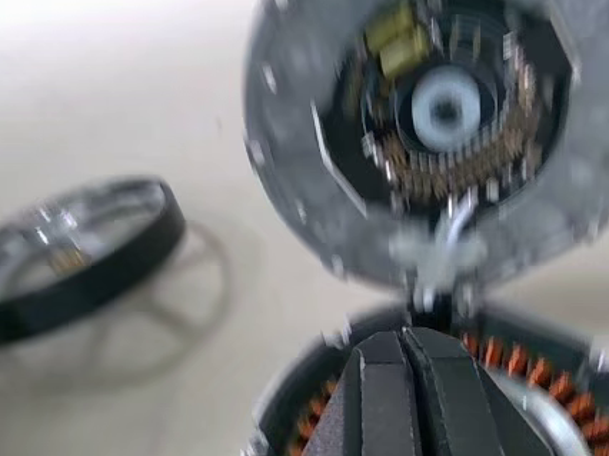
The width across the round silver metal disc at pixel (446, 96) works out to 0.6 inches.
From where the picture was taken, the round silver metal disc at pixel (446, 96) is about 5.0 inches away.
